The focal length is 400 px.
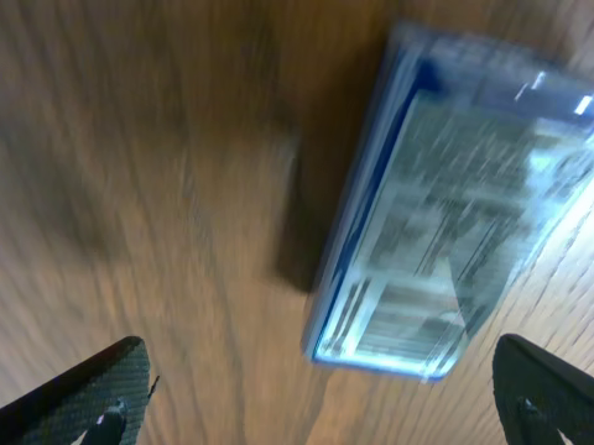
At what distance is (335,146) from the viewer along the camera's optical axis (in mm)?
88

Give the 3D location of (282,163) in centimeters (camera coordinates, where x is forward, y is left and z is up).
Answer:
(9.1, 0.3, 1.3)

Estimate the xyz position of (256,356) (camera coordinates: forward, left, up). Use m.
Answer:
(0.136, 0.013, -0.045)

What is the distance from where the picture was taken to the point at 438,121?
6.0cm

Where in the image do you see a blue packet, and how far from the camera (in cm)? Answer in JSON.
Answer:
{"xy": [456, 211], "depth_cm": 6.9}

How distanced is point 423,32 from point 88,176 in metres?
0.080

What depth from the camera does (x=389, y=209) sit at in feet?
0.229

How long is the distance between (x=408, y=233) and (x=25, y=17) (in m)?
0.082

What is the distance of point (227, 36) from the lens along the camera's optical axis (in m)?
0.075

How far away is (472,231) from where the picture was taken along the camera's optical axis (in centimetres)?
7.1

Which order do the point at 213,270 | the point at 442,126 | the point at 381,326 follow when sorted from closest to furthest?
the point at 442,126, the point at 381,326, the point at 213,270

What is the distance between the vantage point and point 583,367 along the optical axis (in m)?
0.130

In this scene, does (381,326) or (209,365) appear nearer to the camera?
(381,326)

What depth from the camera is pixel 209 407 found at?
0.159 m

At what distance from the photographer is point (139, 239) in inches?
4.25

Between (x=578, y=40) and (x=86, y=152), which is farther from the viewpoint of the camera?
(x=86, y=152)

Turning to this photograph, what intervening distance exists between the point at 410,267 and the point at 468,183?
2.0 centimetres

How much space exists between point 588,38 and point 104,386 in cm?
11.3
